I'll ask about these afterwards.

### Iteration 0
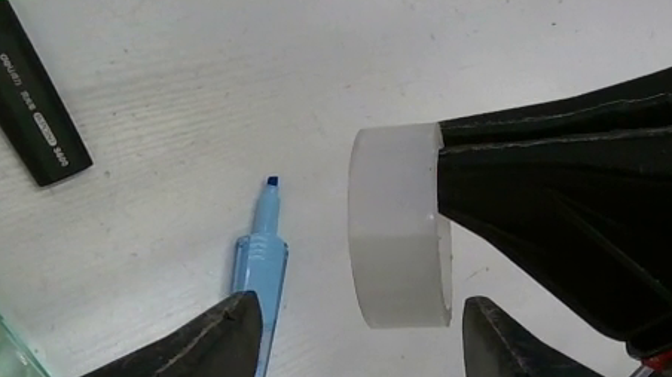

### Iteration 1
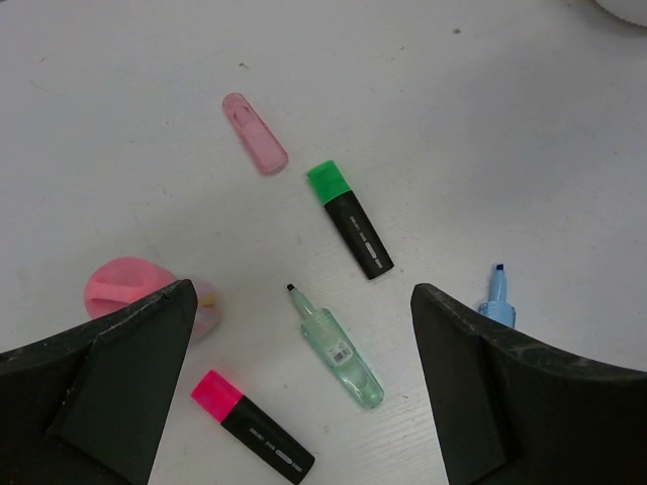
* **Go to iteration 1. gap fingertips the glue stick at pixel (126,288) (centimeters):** 10.4
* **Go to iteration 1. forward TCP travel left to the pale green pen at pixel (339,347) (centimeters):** 5.2
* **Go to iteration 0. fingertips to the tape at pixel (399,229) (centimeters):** 2.9
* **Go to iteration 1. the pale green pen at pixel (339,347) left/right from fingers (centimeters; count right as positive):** 2.3
